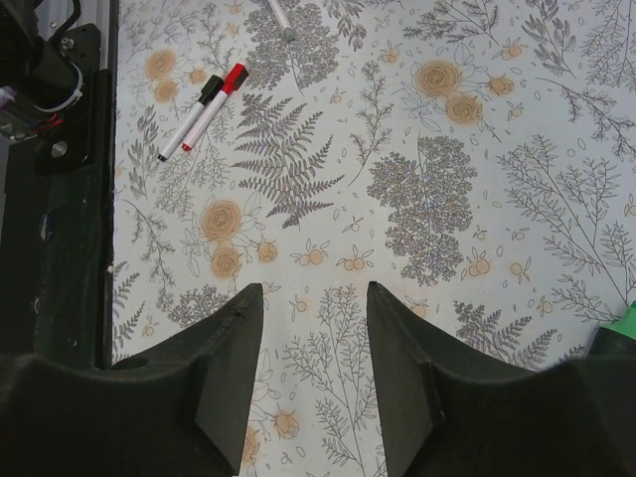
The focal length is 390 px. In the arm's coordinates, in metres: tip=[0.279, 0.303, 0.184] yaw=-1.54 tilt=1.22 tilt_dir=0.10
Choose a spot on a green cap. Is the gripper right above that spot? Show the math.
Green cap: pixel (617, 327)
Going straight down, the gripper lands at: (359, 338)
Gap right in the image ≈ 0.174 m
Gap up in the image ≈ 0.002 m
Image right, in the arm's axes = (cos(yaw), sin(yaw)) = (cos(-1.54), sin(-1.54)) = (0.031, -1.000)
Image up, in the arm's axes = (-sin(yaw), cos(yaw)) = (1.000, 0.031)
Move = gap right × image right + gap up × image up = 0.174 × (0.031, -1.000) + 0.002 × (1.000, 0.031) = (0.007, -0.174) m
New position = tip + move = (0.279, 0.303) + (0.007, -0.174) = (0.286, 0.129) m
Distance to move = √(0.007² + (-0.174)²) = 0.174 m
Lined up (within 0.02 m)? 0.174 ≥ 0.02, so no
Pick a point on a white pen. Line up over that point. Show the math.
White pen: pixel (288, 34)
Going straight down, the gripper lands at: (359, 338)
Gap right in the image ≈ -0.060 m
Gap up in the image ≈ 0.304 m
Image right, in the arm's axes = (cos(yaw), sin(yaw)) = (cos(-1.54), sin(-1.54)) = (0.031, -1.000)
Image up, in the arm's axes = (-sin(yaw), cos(yaw)) = (1.000, 0.031)
Move = gap right × image right + gap up × image up = -0.060 × (0.031, -1.000) + 0.304 × (1.000, 0.031) = (0.302, 0.069) m
New position = tip + move = (0.279, 0.303) + (0.302, 0.069) = (0.581, 0.372) m
Distance to move = √(0.302² + 0.069²) = 0.310 m
Already lined up (within 0.02 m)? 0.310 ≥ 0.02, so no
